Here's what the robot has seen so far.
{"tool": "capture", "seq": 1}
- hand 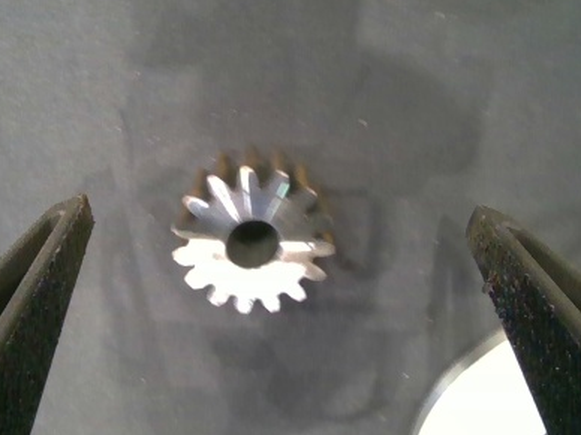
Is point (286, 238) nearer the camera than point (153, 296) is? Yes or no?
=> Yes
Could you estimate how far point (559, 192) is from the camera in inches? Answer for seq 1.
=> 6.3 inches
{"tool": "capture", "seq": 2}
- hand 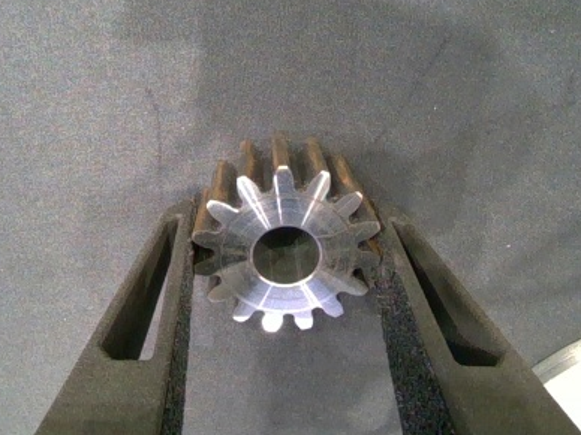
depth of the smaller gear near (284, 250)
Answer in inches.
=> 4.6 inches
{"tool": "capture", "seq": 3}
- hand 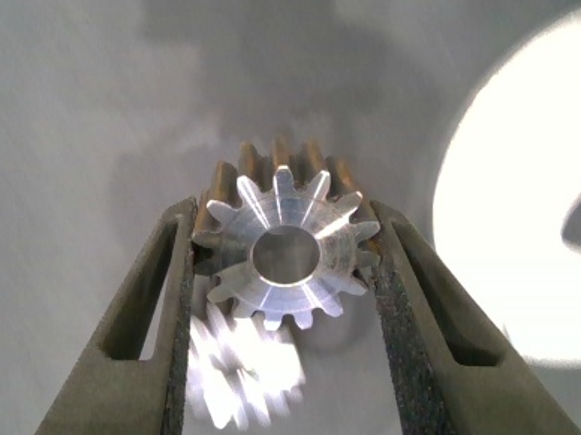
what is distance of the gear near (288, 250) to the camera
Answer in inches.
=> 4.3 inches
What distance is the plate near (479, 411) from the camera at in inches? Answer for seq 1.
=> 7.3 inches
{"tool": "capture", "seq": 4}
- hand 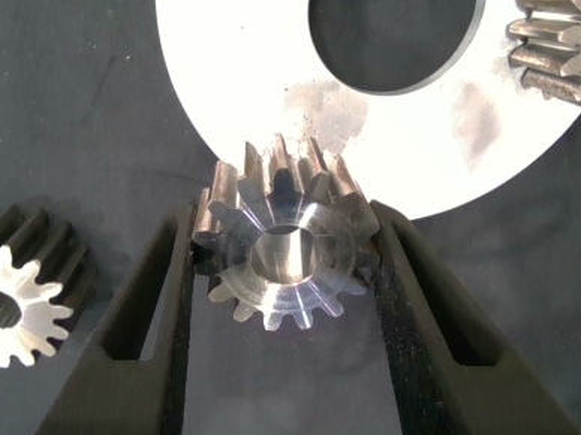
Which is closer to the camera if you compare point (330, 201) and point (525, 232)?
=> Point (330, 201)
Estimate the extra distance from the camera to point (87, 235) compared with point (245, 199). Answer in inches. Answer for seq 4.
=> 2.8 inches
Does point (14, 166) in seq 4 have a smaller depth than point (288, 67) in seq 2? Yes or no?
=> No
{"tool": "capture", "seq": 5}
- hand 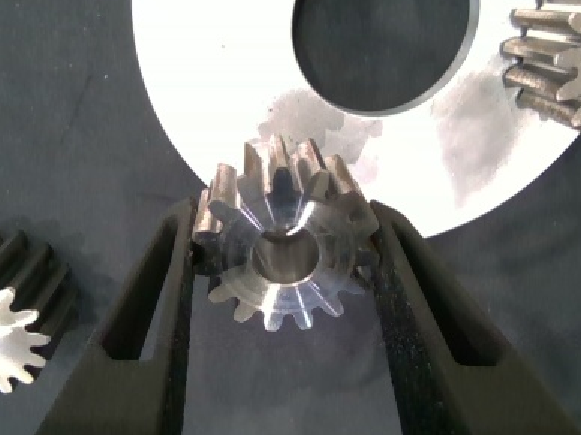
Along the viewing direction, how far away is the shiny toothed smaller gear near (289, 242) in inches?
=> 4.4 inches
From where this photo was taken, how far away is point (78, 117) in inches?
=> 5.8 inches
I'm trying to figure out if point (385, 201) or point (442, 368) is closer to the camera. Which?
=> Point (442, 368)
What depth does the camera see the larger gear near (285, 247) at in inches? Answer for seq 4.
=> 4.3 inches
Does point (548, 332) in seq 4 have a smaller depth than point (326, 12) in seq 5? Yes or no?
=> No
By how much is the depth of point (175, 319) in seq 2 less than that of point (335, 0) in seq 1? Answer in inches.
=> 1.9 inches
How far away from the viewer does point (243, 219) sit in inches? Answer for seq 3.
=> 4.1 inches
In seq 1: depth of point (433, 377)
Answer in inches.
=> 7.3 inches
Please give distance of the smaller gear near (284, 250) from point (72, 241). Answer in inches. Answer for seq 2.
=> 2.5 inches
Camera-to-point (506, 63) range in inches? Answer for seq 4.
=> 6.1 inches
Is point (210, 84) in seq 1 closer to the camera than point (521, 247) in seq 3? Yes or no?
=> Yes
